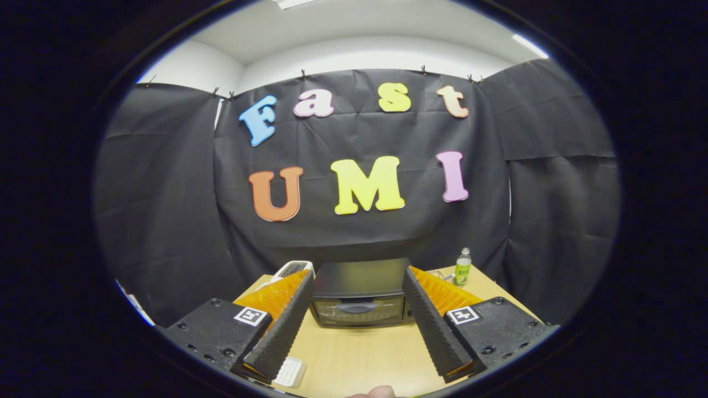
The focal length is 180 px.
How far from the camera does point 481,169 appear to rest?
0.870m

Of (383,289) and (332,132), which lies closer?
(383,289)

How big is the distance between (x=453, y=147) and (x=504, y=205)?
0.545m

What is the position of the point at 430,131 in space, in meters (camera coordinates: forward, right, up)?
(0.865, 0.395, 0.446)

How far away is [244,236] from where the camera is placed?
83.2 centimetres

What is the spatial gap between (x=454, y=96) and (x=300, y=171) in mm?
1127

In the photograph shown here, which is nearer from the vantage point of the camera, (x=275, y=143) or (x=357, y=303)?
(x=357, y=303)

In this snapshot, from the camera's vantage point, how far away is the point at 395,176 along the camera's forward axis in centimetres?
88.1

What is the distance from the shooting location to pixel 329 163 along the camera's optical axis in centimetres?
87.6

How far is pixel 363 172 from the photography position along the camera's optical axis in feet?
2.890

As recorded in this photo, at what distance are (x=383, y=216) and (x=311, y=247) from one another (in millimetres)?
405

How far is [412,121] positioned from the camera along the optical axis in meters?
0.870

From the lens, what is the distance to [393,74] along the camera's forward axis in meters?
0.848

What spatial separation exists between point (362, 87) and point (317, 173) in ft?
2.167

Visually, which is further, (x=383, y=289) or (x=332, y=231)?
(x=332, y=231)

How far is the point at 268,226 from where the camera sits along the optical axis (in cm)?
85.2

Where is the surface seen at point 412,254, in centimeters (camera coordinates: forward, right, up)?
(87.9, 28.2, -31.8)

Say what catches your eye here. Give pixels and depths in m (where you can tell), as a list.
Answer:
- small green bottle (463,267): 0.550 m
- toaster oven (360,293): 0.408 m
- table (359,359)
